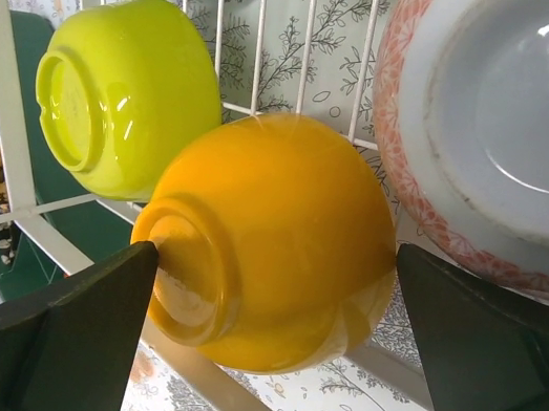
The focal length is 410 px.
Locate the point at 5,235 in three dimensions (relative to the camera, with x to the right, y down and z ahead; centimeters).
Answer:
(-29.6, 3.3, 45.4)

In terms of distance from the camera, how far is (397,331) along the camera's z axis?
22.0cm

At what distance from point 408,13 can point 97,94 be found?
139 millimetres

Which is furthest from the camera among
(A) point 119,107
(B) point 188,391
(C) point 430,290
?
(B) point 188,391

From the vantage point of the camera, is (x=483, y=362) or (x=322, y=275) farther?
(x=322, y=275)

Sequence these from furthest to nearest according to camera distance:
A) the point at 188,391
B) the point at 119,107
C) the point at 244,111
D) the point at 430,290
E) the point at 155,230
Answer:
the point at 188,391
the point at 244,111
the point at 119,107
the point at 155,230
the point at 430,290

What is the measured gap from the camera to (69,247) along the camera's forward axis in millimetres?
233

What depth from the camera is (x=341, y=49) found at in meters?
0.199

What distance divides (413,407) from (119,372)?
175 mm

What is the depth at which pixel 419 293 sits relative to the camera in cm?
12.7

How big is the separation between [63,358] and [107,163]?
4.78 inches

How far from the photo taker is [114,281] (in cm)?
11.5

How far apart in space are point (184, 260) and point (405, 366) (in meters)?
0.101

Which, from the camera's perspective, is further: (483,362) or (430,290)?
(430,290)

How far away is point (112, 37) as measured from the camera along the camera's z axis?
0.591ft

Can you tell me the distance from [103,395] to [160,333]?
2.68 inches

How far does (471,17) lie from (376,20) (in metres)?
0.114

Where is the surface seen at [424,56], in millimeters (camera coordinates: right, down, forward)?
(32, -32, 87)

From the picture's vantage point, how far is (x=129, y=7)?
19.3 cm

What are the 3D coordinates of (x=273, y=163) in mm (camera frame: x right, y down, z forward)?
(0, -14, 133)

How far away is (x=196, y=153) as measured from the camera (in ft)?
0.480

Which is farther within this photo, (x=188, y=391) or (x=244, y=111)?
(x=188, y=391)

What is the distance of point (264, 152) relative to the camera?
5.36 inches
